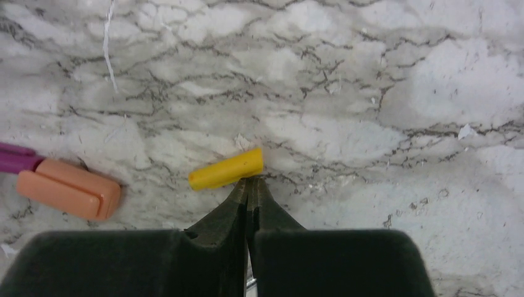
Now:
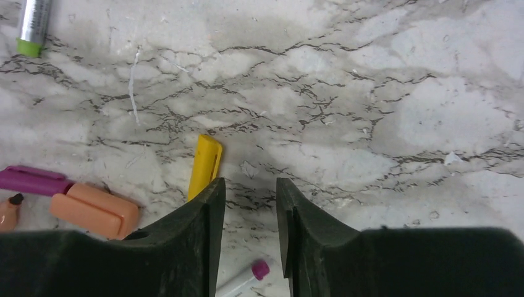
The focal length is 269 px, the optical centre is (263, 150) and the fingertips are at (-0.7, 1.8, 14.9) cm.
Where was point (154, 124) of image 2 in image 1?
[134, 91]
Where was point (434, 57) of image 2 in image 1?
[455, 14]
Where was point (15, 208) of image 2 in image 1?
out of view
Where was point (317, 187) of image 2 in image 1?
[319, 163]
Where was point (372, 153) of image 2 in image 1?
[380, 126]
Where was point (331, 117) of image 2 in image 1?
[336, 85]
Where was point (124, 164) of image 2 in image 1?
[102, 137]
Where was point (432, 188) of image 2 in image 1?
[443, 164]
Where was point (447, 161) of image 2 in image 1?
[461, 134]
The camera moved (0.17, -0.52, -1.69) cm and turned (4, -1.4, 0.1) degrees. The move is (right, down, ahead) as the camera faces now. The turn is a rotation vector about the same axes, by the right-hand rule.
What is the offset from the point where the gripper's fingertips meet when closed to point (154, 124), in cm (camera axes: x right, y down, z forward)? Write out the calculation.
In image 1: (134, 91)
Lens distortion: small
Corrected for the turn = (134, 91) rotated by (-4, 1.4, -0.1) degrees = (143, 111)
Shift in y = 111 − 124 = -13 px
Pixels from centre = 111 − 150 = -39 px
Depth = (focal length × move down − pixels from centre × move ahead) / shift = (269 × (-0.52) − (-39) × (-1.69)) / (-13) = (-139.88 − 65.91) / (-13) = -205.79 / (-13) = 15.8 cm
Right of the camera = (x − centre x) × depth / focal length = (154 − 263) × 15.8 / 269 = -6.4 cm
Down from the camera = (y − centre y) × depth / focal length = (124 − 150) × 15.8 / 269 = -1.5 cm
Offset = (right, down, depth) − fingertips = (-6.4, -1.5, 15.8) − (-0.7, 1.8, 14.9) = (-5.7, -3.3, 0.9) cm
Between the fingers? no
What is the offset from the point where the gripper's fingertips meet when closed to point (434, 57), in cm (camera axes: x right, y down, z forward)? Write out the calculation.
In image 1: (455, 14)
Lens distortion: small
Corrected for the turn = (455, 14) rotated by (-4, 1.4, -0.1) degrees = (458, 34)
Shift in x = 458 − 434 = 24 px
Pixels from centre = 458 − 263 = 195 px
Depth = (focal length × move right − pixels from centre × move ahead) / shift = (269 × 0.17 − 195 × (-1.69)) / 24 = (45.73 − (-329.55)) / 24 = 375.28 / 24 = 15.6 cm
Right of the camera = (x − centre x) × depth / focal length = (434 − 263) × 15.6 / 269 = 9.9 cm
Down from the camera = (y − centre y) × depth / focal length = (57 − 150) × 15.6 / 269 = -5.4 cm
Offset = (right, down, depth) − fingertips = (9.9, -5.4, 15.6) − (-0.7, 1.8, 14.9) = (10.6, -7.2, 0.7) cm
Between the fingers? no
